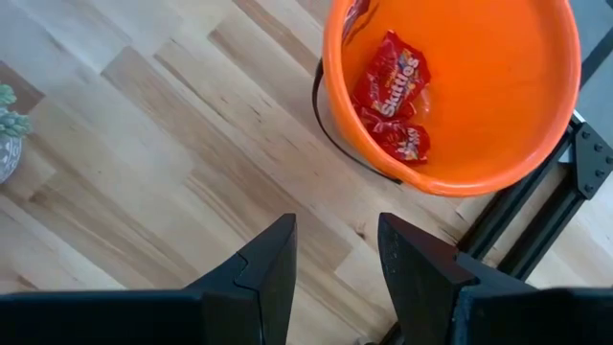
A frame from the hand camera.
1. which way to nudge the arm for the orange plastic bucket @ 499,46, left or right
right
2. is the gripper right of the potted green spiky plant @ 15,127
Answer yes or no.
yes
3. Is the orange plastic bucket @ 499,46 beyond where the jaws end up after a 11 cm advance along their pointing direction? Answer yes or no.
yes
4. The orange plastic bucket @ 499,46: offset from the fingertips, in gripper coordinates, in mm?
133 to the right; 63 up; 161 forward
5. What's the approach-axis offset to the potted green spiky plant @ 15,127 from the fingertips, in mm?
115
